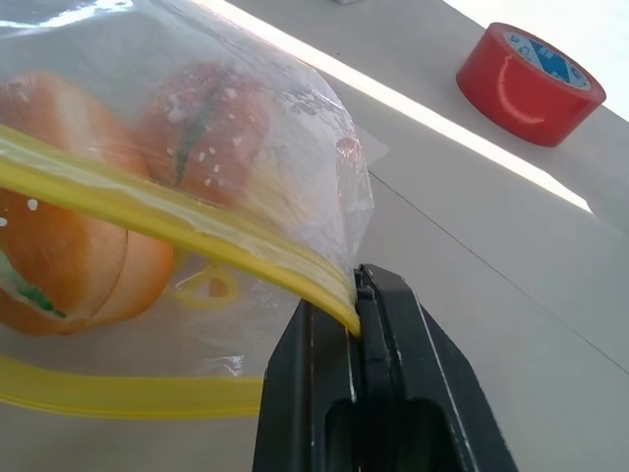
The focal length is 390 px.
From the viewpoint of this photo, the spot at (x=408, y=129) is 267 millimeters away.
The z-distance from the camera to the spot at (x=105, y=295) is 104 millimeters.
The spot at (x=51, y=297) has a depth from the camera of 98 millimeters.
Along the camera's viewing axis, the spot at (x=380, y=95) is 281 millimeters out.
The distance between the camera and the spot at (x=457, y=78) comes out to 354 millimeters.
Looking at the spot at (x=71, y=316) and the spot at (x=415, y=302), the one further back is the spot at (x=71, y=316).
